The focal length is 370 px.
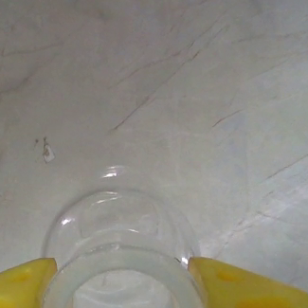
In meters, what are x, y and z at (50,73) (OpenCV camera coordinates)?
(-0.051, -0.040, 0.178)

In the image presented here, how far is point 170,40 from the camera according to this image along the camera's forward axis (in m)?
0.184

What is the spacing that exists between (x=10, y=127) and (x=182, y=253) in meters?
0.107

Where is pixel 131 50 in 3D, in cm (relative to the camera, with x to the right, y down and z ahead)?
(-1.1, -5.1, 18.2)

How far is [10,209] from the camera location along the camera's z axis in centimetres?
18.2

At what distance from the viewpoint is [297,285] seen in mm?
203

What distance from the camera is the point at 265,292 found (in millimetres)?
73

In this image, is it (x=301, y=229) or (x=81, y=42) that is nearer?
(x=81, y=42)

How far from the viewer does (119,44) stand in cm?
18.1

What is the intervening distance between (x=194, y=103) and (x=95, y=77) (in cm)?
5.1

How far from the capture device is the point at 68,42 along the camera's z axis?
178 mm

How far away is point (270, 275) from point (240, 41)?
0.121m

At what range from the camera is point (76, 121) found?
182 mm

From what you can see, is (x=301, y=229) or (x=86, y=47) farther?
(x=301, y=229)

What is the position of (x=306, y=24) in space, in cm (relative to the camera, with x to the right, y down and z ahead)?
(7.6, -6.5, 19.1)

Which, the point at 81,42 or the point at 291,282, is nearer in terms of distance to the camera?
the point at 81,42

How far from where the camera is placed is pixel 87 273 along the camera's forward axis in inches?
3.10

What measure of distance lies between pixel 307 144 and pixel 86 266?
15.2cm

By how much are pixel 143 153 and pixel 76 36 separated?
0.218ft

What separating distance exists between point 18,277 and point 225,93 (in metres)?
0.141

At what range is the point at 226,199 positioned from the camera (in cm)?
19.5
